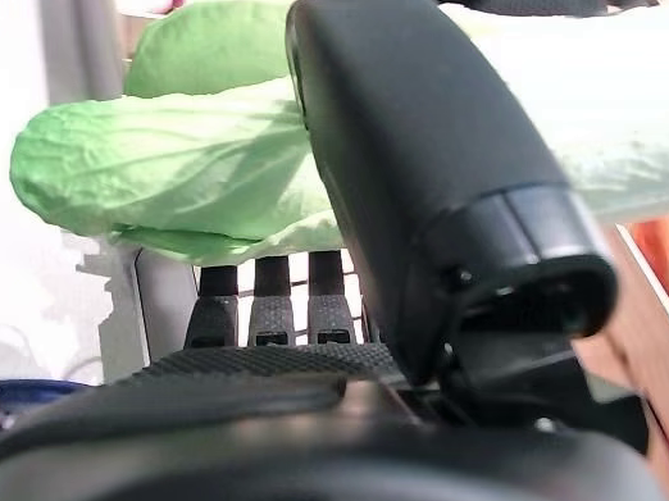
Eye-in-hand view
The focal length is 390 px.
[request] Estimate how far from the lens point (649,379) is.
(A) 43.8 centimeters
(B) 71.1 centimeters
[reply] (A) 43.8 centimeters
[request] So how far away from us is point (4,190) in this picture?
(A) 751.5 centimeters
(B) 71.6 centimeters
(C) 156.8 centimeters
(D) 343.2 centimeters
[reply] (B) 71.6 centimeters
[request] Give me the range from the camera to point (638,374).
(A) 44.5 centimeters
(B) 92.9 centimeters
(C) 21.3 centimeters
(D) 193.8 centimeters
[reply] (A) 44.5 centimeters
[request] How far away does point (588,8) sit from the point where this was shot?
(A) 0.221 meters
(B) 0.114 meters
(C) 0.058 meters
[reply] (A) 0.221 meters
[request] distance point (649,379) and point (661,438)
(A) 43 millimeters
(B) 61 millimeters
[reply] (B) 61 millimeters
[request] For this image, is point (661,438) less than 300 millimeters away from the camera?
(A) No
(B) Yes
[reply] (A) No
